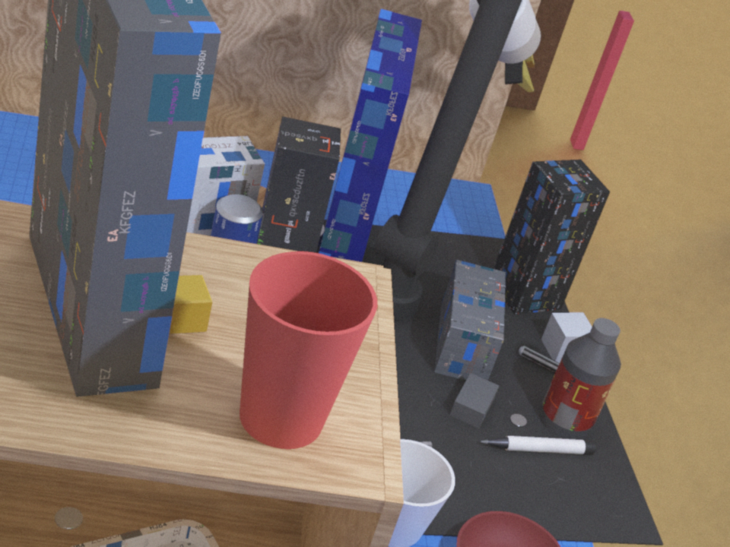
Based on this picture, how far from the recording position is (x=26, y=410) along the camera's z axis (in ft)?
2.656

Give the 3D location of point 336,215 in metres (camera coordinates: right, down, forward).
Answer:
(-0.033, -0.068, 1.446)

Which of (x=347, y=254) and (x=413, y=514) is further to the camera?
(x=347, y=254)

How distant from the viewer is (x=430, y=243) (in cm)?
145.4

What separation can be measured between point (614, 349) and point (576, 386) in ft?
0.192

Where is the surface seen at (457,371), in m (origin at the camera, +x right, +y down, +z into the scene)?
(0.108, 0.114, 1.442)

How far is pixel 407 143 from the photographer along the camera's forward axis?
1.866m

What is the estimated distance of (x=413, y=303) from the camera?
149.8 centimetres

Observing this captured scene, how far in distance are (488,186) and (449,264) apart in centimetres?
22.9

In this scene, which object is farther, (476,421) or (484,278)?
(484,278)

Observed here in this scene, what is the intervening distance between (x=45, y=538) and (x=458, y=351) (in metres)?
0.521

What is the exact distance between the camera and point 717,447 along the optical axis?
2.723m

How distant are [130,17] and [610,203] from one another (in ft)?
9.478

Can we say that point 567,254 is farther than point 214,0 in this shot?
No

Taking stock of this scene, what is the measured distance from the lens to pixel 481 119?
72.81 inches

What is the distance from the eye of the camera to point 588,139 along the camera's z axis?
146.56 inches

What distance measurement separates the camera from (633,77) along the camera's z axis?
4.144 metres

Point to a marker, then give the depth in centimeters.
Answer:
[544,444], 137.2 centimeters
